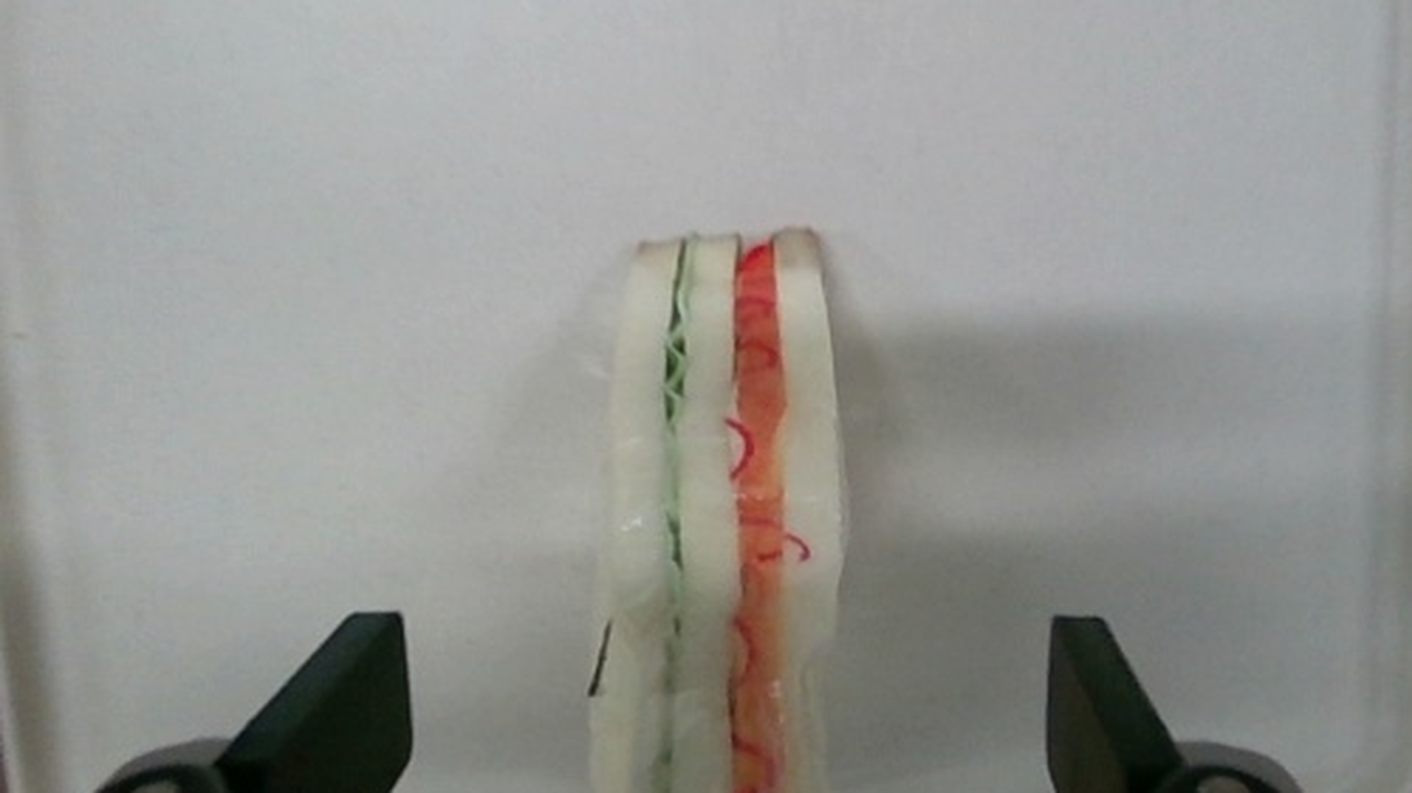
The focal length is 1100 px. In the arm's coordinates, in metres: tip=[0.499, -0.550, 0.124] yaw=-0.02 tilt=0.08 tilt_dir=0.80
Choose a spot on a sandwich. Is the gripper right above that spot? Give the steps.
Sandwich: pixel (724, 579)
Going straight down, the gripper lands at: (741, 497)
Gap right in the image ≈ -0.004 m
Gap up in the image ≈ -0.014 m
Image right, in the arm's axes = (cos(yaw), sin(yaw)) = (cos(-0.02), sin(-0.02)) = (1.000, -0.020)
Image up, in the arm's axes = (-sin(yaw), cos(yaw)) = (0.020, 1.000)
Move = gap right × image right + gap up × image up = -0.004 × (1.000, -0.020) + (-0.014) × (0.020, 1.000) = (-0.004, -0.014) m
Target = tip + move = (0.499, -0.550) + (-0.004, -0.014) = (0.495, -0.564) m
Length of the move = √((-0.004)² + (-0.014)²) = 0.015 m
Lined up (within 0.02 m)? 0.015 < 0.02, so yes
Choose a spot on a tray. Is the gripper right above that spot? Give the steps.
Tray: pixel (244, 297)
Going straight down, the gripper lands at: (741, 497)
Gap right in the image ≈ -0.124 m
Gap up in the image ≈ 0.039 m
Image right, in the arm's axes = (cos(yaw), sin(yaw)) = (cos(-0.02), sin(-0.02)) = (1.000, -0.020)
Image up, in the arm's axes = (-sin(yaw), cos(yaw)) = (0.020, 1.000)
Move = gap right × image right + gap up × image up = -0.124 × (1.000, -0.020) + 0.039 × (0.020, 1.000) = (-0.123, 0.041) m
Target = tip + move = (0.499, -0.550) + (-0.123, 0.041) = (0.376, -0.509) m
Length of the move = √((-0.123)² + 0.041²) = 0.130 m
Lined up (within 0.02 m)? 0.130 ≥ 0.02, so no
